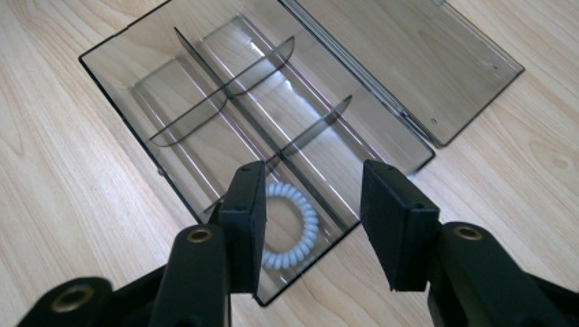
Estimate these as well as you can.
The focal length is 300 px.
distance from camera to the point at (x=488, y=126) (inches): 8.5
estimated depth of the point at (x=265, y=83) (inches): 8.8
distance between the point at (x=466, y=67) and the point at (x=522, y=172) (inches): 3.4
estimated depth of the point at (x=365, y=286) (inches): 7.4
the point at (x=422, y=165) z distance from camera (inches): 7.1
